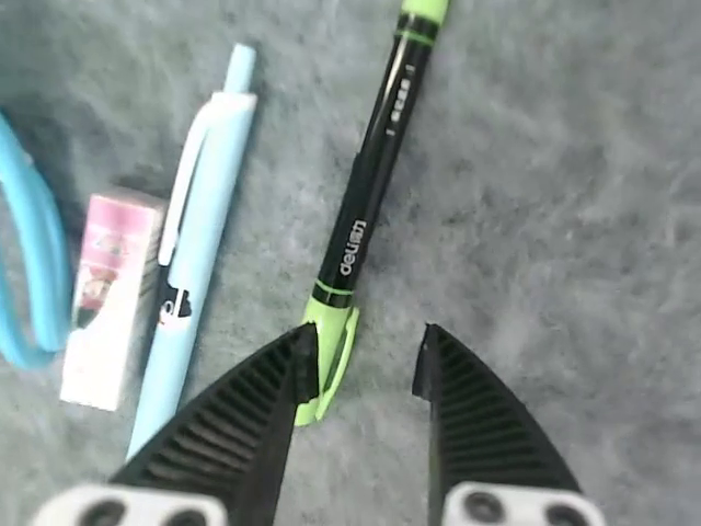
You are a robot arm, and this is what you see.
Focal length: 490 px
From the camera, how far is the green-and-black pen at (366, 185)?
about 12.9 centimetres

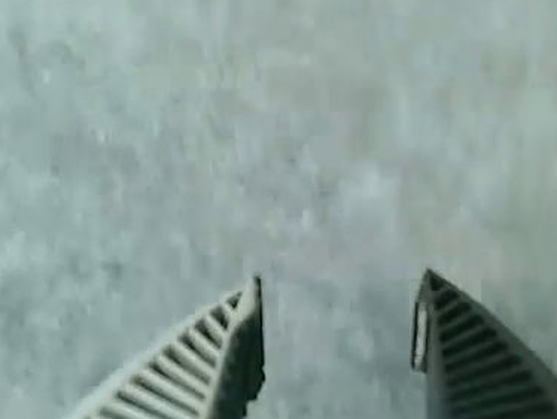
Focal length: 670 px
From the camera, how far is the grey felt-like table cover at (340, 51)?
about 19.2 centimetres

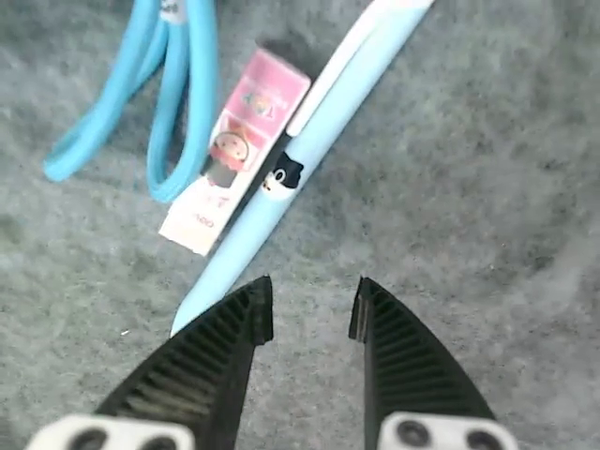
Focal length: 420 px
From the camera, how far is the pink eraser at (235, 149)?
about 11.2 centimetres

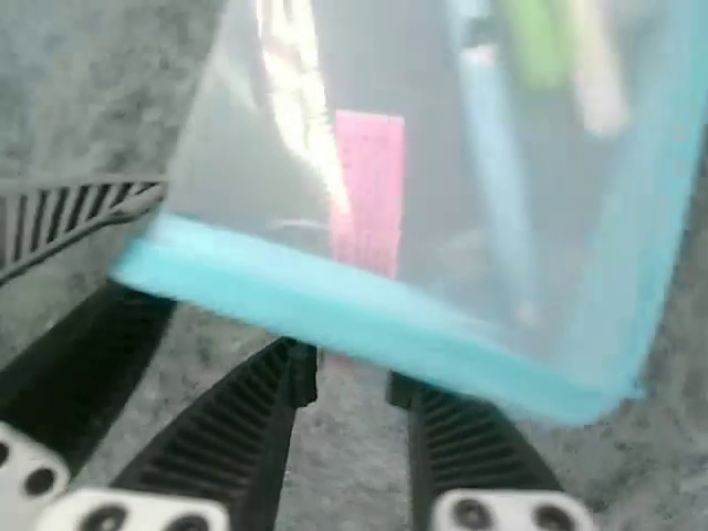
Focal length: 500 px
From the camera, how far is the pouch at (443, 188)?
about 16.9 centimetres

